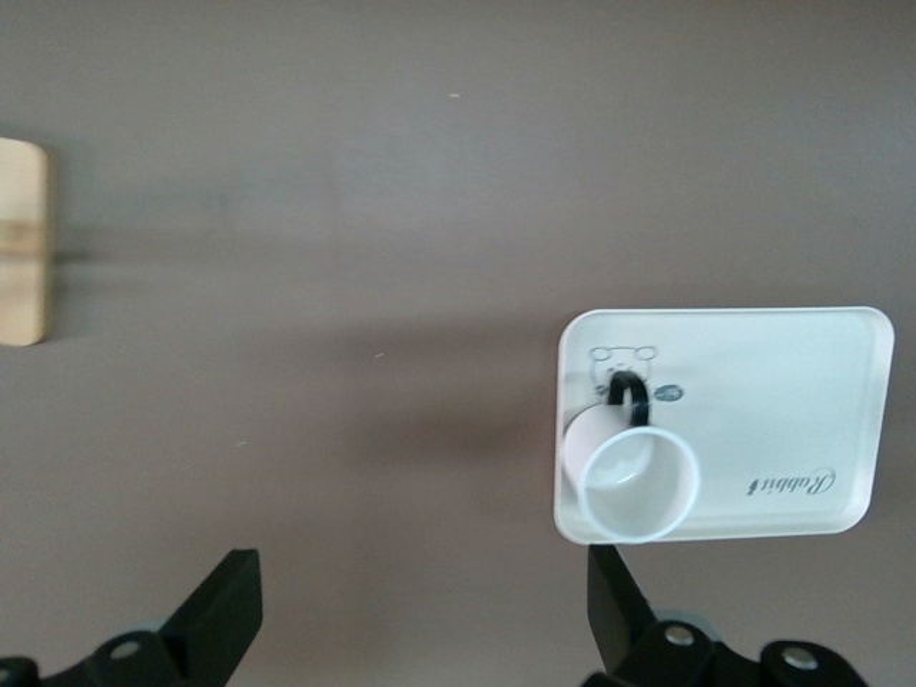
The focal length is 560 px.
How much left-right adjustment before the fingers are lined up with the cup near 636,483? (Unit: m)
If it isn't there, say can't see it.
right by 0.168
